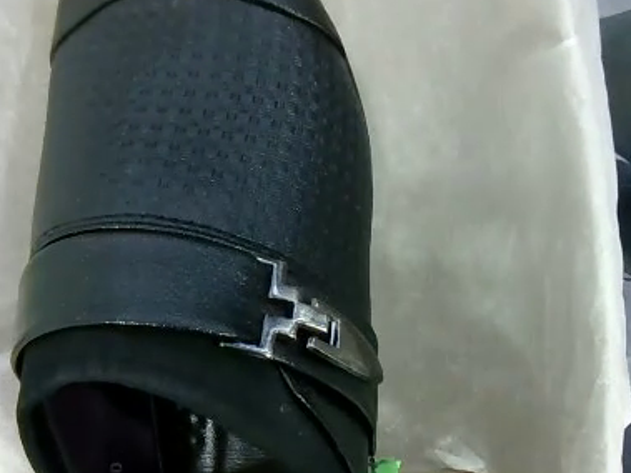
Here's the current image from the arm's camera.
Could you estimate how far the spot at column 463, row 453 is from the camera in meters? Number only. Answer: 0.28
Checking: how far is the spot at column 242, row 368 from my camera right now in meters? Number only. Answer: 0.10
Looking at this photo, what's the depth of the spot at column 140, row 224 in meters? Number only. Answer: 0.11
